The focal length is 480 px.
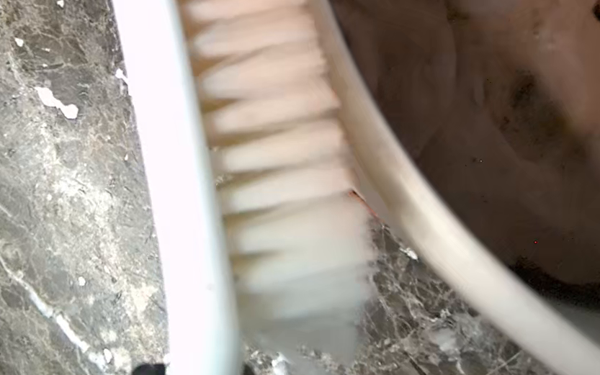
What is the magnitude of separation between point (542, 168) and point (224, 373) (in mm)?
115

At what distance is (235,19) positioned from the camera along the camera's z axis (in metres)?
0.072

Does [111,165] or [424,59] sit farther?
[111,165]

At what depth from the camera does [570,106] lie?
0.147 meters

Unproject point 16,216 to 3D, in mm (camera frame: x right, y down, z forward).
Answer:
(-165, 18, 259)

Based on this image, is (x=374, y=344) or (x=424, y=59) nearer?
(x=424, y=59)

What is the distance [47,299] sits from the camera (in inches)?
10.37

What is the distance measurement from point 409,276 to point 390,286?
0.010 m

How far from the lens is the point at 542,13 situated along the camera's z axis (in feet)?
0.476

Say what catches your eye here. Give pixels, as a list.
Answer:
- white-handled scrub brush (160, 51)

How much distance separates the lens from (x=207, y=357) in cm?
6.2

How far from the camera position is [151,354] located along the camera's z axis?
0.266m

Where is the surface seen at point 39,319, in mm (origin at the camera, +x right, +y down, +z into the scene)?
(-149, 71, 264)

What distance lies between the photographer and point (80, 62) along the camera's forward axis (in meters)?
0.252

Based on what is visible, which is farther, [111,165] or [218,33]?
[111,165]

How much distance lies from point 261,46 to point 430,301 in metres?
0.215

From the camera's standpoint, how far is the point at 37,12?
25.0 centimetres

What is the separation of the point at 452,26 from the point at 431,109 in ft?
0.075
